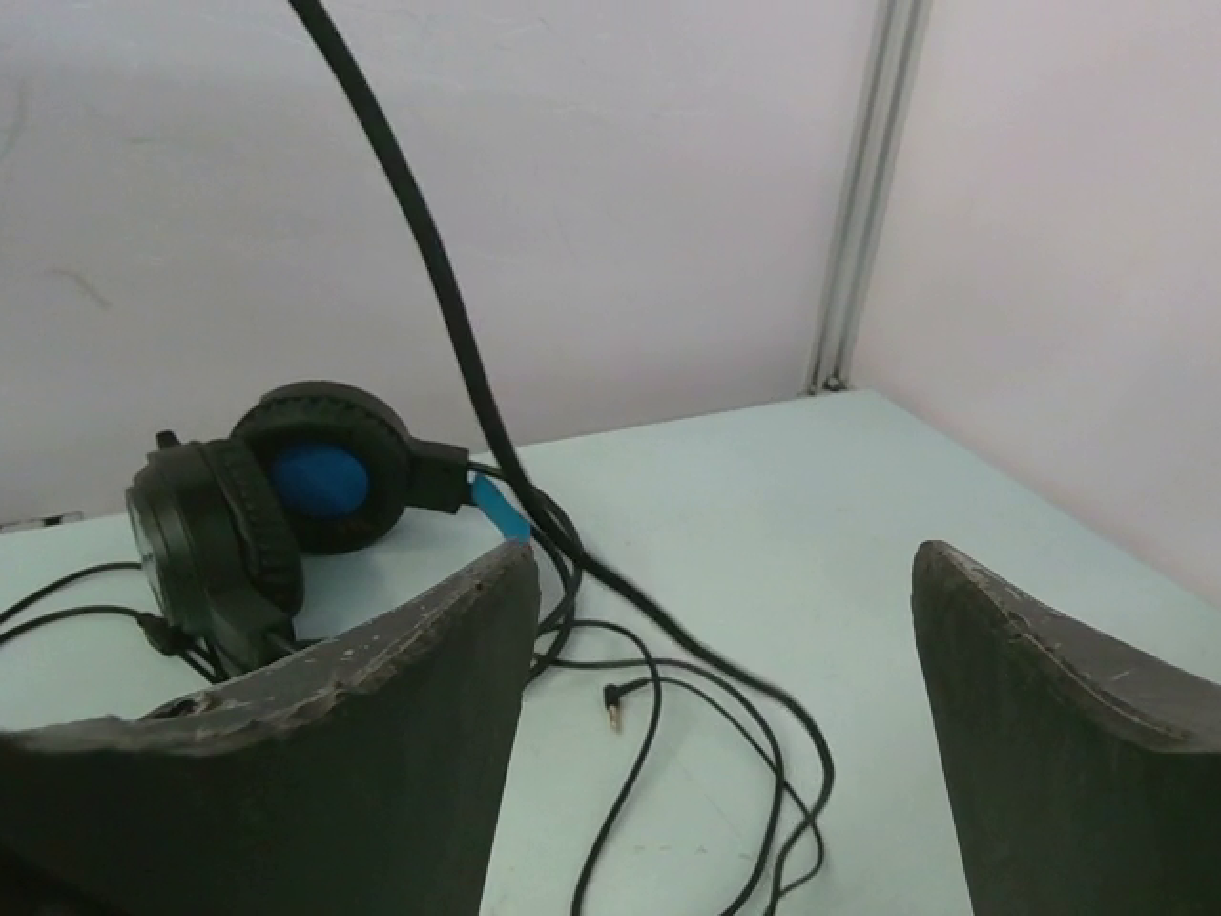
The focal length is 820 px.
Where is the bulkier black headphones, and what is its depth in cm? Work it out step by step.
Position in the image: (269, 495)
Opposite edges: (158, 600), (385, 405)
Size in the image = sqrt((385 - 158)^2 + (600 - 405)^2) = 299 px
Actual size ≈ 14.7 cm
Depth = focal length * actual size / size in the image = 820 * 14.7 / 299 = 40.3 cm
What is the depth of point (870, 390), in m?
0.825
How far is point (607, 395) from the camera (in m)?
0.743
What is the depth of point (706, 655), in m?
0.457
